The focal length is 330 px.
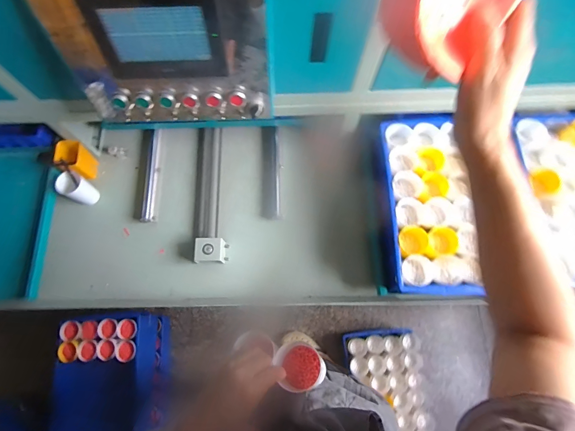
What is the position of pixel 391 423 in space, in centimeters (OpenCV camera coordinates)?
(16.5, 33.0, 52.1)

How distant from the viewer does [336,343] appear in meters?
1.380

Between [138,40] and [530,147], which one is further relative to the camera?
[530,147]

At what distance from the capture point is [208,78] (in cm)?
59.7

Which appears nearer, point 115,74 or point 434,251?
point 115,74

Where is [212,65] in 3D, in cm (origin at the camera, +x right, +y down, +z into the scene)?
(-13.0, -25.9, 56.7)

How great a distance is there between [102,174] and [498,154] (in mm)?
972

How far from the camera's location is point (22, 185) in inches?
35.34

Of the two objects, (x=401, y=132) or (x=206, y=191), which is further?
(x=206, y=191)

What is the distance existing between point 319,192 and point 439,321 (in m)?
0.817

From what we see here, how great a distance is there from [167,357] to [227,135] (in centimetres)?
95.7

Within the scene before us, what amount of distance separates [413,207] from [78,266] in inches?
34.46

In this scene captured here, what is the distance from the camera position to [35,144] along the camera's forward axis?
90.5cm

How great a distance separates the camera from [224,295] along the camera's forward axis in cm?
85.5

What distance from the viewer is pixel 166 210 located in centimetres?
91.3

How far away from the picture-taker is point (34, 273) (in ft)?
2.654

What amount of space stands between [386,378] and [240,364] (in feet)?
3.145

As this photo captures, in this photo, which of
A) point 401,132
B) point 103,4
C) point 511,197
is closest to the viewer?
point 511,197

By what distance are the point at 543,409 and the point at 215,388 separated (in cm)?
32.5

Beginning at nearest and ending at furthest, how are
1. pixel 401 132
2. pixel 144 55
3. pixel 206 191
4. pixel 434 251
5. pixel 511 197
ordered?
pixel 511 197, pixel 144 55, pixel 434 251, pixel 401 132, pixel 206 191

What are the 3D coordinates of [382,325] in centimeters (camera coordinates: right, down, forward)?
(39.2, 45.6, 136.6)

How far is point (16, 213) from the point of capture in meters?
0.921

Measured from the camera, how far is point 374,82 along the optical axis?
2.264 feet
